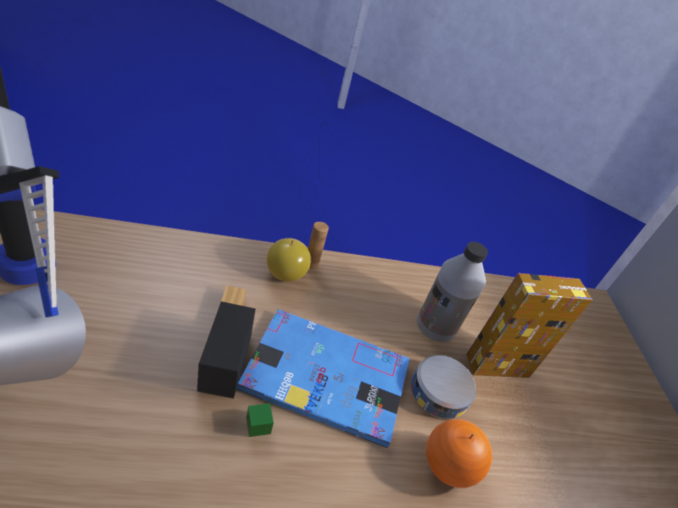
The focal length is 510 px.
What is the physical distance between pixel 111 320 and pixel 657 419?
807mm

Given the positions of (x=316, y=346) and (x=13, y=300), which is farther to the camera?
(x=316, y=346)

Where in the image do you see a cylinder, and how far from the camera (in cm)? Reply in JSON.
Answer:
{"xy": [317, 243], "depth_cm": 80.8}

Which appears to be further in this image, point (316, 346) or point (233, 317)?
point (316, 346)

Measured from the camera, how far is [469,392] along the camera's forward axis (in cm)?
68.9

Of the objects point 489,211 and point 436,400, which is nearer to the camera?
point 436,400

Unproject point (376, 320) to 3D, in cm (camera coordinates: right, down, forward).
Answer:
(5.9, 10.3, 79.6)

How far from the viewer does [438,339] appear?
0.788 meters

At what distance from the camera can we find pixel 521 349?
0.722 m

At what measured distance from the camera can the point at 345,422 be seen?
0.641 m

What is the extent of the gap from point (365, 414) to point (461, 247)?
1.603 metres

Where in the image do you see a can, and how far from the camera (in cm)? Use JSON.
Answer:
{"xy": [443, 387], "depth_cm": 68.6}

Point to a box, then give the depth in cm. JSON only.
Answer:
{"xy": [527, 325], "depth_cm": 68.5}

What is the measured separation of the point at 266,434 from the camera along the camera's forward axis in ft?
2.032

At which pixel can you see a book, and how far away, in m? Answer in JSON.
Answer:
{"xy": [327, 377], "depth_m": 0.684}

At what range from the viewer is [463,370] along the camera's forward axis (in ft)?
2.344

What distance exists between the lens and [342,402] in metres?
0.661

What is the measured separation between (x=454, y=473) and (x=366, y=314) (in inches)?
11.09

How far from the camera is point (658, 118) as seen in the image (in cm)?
242.3

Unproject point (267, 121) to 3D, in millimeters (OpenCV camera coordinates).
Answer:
(-362, -671, 2589)

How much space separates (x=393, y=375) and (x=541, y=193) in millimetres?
2233
